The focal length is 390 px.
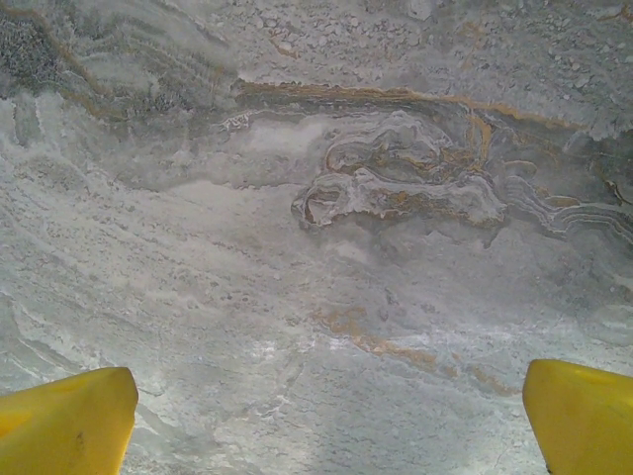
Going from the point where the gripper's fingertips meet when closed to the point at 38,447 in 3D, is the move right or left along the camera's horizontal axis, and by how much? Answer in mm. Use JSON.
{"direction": "left", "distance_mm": 49}

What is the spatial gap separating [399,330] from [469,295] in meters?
0.041

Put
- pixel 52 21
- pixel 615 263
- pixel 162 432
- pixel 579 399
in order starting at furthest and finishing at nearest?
pixel 162 432 → pixel 615 263 → pixel 52 21 → pixel 579 399

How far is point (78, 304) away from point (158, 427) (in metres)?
0.084

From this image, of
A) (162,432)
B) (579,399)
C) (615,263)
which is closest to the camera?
(579,399)

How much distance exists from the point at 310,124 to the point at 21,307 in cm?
18.0

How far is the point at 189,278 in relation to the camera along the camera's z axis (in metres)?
0.200

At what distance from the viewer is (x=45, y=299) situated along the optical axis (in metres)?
0.203

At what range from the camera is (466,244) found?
196 millimetres

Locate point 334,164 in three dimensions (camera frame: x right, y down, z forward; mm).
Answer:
(6, -35, 187)

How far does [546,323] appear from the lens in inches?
8.15

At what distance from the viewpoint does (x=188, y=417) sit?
0.220 metres

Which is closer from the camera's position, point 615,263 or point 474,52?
point 474,52

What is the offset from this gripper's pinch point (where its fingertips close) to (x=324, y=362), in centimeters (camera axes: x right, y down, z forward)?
(0.1, 3.3, 11.9)

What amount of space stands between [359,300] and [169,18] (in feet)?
0.526

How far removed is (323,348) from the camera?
210 millimetres

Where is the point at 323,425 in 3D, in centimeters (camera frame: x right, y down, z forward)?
(0.1, 10.7, 22.2)

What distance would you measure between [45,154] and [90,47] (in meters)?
0.055

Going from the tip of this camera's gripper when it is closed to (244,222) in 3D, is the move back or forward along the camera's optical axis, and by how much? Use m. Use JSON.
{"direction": "forward", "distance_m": 0.100}

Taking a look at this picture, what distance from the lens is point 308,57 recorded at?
0.575 feet

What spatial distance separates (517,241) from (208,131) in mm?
163

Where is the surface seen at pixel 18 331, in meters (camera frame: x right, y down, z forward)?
(-0.163, 0.050, 0.207)

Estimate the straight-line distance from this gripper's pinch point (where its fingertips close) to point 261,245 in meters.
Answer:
0.112

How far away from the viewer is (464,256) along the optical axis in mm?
198

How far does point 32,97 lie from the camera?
17.9 centimetres

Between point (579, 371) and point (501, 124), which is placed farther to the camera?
point (501, 124)
